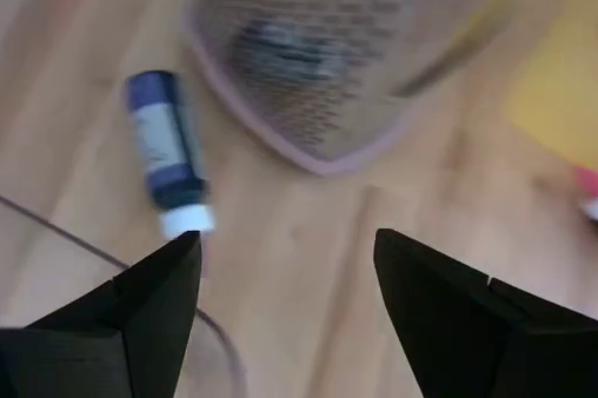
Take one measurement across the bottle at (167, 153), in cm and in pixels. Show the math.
Physical size ≈ 3.1 cm
Edges: (143, 160), (196, 146)
Size in pixels = √((196 - 143)² + (160 - 146)²) = 55 px
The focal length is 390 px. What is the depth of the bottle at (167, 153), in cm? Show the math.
Depth = focal length · physical size / size in pixels = 390 · 3.1 / 55 = 22.0 cm
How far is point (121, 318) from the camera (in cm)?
6.0
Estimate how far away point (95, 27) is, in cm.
25.5
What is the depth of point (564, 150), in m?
0.280
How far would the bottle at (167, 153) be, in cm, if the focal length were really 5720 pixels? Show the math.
Depth = focal length · physical size / size in pixels = 5720 · 3.1 / 55 = 322.4 cm
